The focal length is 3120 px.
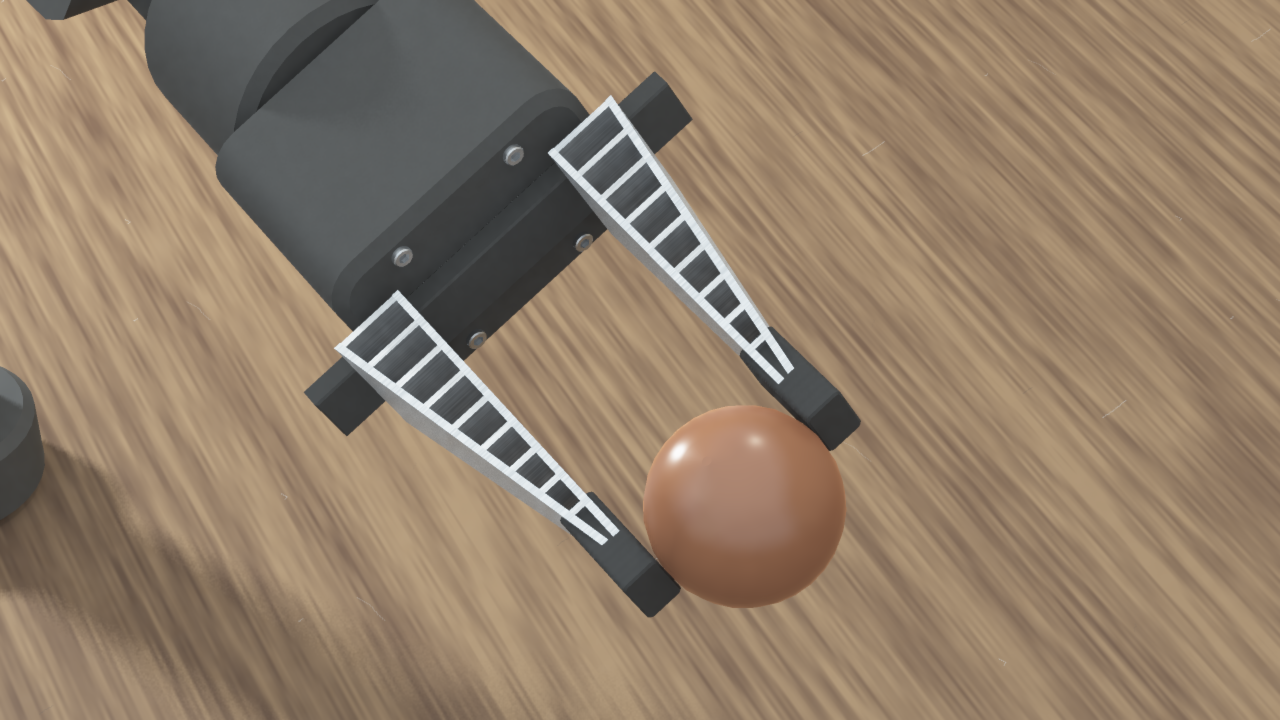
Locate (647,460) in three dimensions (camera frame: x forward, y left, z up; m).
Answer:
(1.248, -0.003, -0.040)

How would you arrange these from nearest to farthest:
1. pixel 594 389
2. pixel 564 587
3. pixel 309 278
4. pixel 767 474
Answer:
pixel 767 474, pixel 309 278, pixel 564 587, pixel 594 389

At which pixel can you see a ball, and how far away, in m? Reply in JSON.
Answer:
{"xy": [744, 506], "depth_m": 0.637}

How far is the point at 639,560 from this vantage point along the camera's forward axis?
65.3 cm

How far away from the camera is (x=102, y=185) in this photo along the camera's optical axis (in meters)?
1.41

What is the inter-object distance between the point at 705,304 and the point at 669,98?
0.06 m

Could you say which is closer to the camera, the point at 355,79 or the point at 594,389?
the point at 355,79

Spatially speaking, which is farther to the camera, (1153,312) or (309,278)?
(1153,312)

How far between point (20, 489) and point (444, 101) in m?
0.56

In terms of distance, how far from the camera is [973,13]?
150.0cm

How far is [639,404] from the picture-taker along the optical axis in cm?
127.6

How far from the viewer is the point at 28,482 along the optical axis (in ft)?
4.04

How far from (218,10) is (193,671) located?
46.4cm

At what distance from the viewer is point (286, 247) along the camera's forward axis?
716 mm

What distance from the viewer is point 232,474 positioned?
49.15 inches

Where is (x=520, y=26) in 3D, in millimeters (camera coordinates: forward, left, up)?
(1503, 58, 161)

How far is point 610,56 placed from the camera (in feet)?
4.86

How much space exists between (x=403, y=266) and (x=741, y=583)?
11.8 cm
